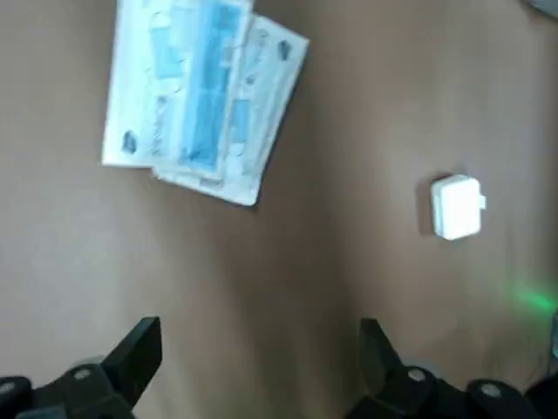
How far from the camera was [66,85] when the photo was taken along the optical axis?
0.389m

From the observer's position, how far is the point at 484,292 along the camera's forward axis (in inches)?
29.69

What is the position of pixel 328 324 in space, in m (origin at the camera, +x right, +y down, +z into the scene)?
(0.086, 0.199, 0.611)

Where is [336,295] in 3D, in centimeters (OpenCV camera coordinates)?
(9.9, 14.4, 60.2)

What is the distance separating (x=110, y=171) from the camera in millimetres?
426

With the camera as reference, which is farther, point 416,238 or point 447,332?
point 447,332

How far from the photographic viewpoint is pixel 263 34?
44.8 cm

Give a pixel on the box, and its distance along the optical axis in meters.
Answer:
(455, 206), 0.601 meters

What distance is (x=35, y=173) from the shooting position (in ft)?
1.302

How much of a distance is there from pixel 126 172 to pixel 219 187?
0.120 meters

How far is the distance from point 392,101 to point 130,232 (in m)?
0.449

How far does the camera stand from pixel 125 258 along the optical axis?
1.498ft

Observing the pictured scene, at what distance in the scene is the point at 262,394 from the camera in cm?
59.4

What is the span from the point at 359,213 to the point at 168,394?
1.395 feet

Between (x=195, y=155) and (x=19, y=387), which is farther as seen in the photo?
(x=195, y=155)

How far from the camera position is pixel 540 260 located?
80.3 centimetres

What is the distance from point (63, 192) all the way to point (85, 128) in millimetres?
83

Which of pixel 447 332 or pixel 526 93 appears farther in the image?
pixel 447 332
